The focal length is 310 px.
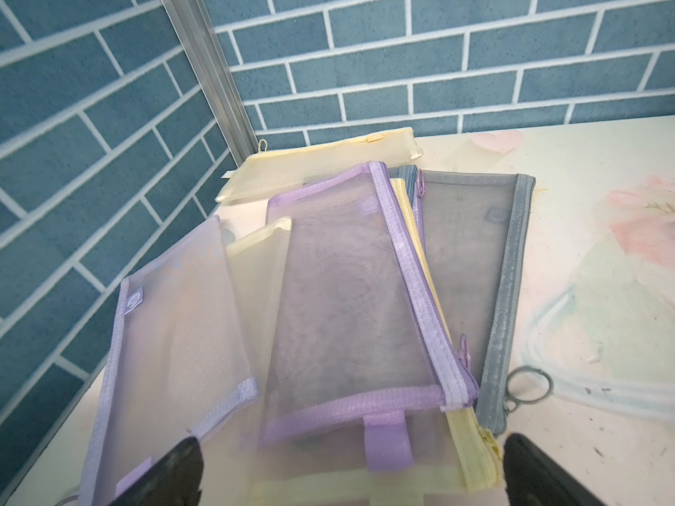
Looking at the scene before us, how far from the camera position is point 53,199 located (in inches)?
10.95

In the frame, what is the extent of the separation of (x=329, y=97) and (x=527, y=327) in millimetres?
325

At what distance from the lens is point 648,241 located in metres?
0.21

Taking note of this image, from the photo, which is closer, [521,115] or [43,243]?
[43,243]

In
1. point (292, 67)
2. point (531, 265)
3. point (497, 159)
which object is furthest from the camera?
point (292, 67)

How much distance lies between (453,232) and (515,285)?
0.207ft

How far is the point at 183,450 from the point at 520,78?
41.7cm

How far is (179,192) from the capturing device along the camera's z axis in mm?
402

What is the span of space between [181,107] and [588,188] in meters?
0.45

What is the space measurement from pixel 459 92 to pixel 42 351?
0.47 metres

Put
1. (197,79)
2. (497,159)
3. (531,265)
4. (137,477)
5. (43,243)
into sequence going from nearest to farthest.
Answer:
1. (137,477)
2. (531,265)
3. (43,243)
4. (497,159)
5. (197,79)

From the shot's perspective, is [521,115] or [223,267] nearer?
[223,267]

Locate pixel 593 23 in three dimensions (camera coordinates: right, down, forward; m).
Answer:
(0.251, -0.210, 0.296)

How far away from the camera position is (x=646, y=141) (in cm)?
30.8

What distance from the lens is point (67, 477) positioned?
180 millimetres

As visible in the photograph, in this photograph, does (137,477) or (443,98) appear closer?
(137,477)

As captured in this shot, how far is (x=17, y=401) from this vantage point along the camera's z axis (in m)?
0.24

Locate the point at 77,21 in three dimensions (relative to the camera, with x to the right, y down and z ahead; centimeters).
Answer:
(-23.2, -19.5, 29.7)

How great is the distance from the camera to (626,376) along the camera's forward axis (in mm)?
157

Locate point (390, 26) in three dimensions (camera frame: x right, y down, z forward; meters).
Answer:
(0.057, -0.222, 0.328)

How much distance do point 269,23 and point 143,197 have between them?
8.86 inches

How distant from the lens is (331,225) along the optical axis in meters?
0.24

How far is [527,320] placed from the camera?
7.48 inches
